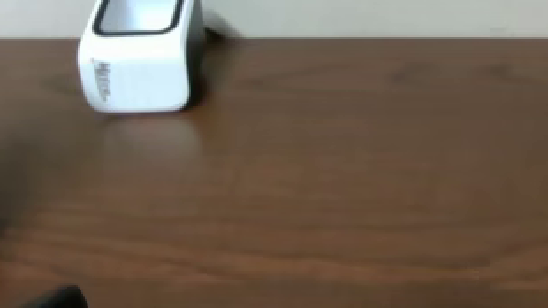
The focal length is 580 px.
range to the surface at (135, 135) = 47.7cm
lens-to-surface at (414, 57) distance = 54.3cm
spatial distance the surface at (414, 57) to the surface at (175, 124) = 23.2cm
